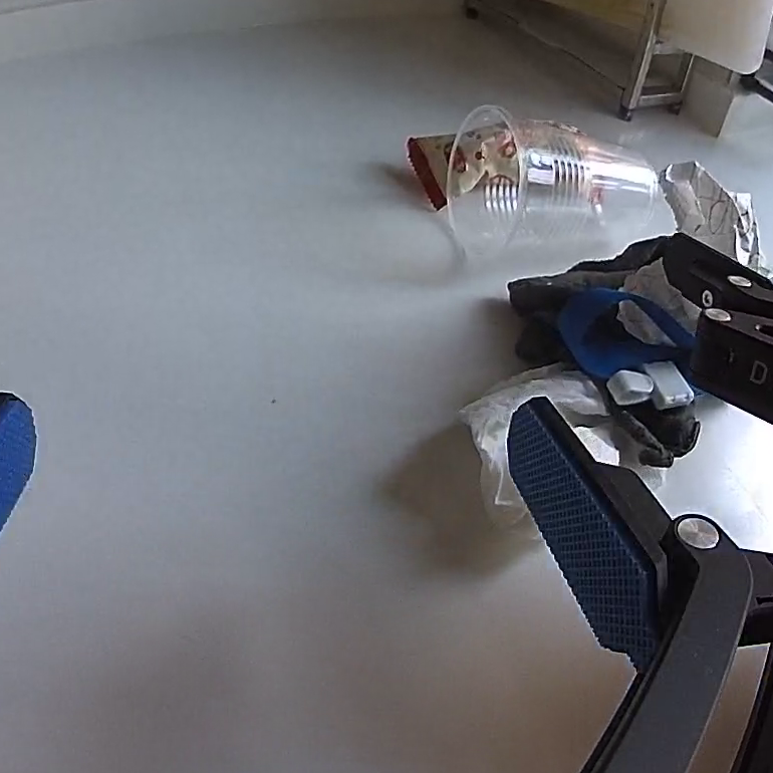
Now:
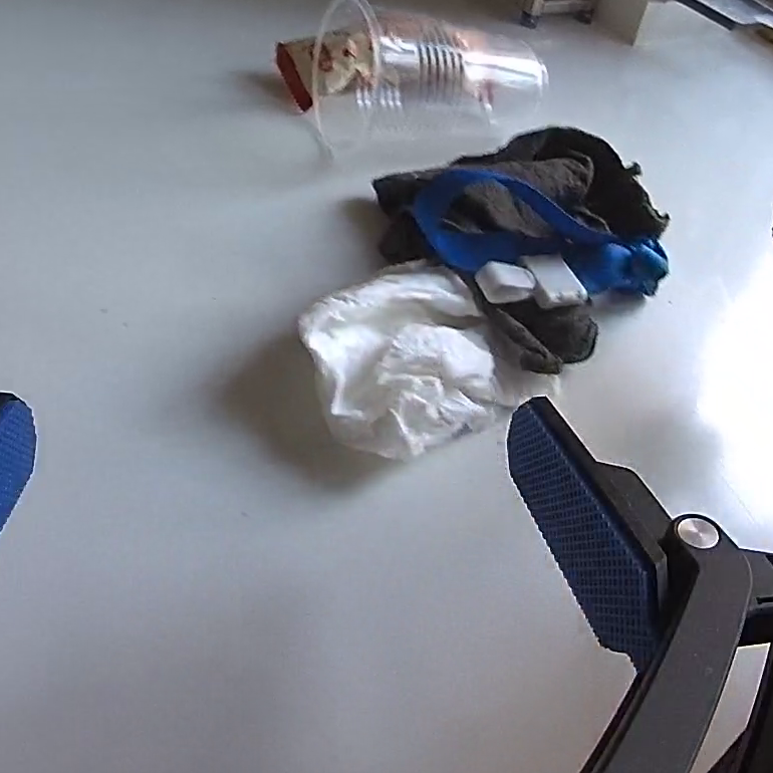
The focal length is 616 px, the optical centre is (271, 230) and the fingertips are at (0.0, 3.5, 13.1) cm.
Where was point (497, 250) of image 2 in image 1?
[625, 359]
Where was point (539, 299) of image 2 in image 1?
[656, 401]
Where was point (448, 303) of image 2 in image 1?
[583, 405]
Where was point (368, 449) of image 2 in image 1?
[521, 533]
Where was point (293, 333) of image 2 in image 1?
[461, 433]
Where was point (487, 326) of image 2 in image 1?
[612, 424]
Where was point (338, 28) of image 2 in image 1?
[472, 131]
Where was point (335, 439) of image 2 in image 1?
[494, 526]
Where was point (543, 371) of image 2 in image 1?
[656, 464]
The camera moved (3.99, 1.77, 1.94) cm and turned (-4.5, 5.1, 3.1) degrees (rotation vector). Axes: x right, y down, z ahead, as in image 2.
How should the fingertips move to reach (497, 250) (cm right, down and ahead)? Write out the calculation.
Match in image 1: (625, 359)
Lens distortion: too large to triangulate
Estimated depth ≈ 18.8 cm
Right of the camera ≈ 7.2 cm
Down from the camera ≈ 0.6 cm
Offset = (right, down, depth) − fingertips = (7.2, 0.6, 18.8) − (0.0, 3.5, 13.1) = (7.2, -2.9, 5.7) cm
Between the fingers? no
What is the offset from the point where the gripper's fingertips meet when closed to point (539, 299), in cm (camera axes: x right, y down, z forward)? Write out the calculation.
Match in image 1: (656, 401)
Lens distortion: too large to triangulate
Estimated depth ≈ 18.1 cm
Right of the camera ≈ 8.5 cm
Down from the camera ≈ 2.2 cm
Offset = (right, down, depth) − fingertips = (8.5, 2.2, 18.1) − (0.0, 3.5, 13.1) = (8.5, -1.3, 5.0) cm
Between the fingers? no
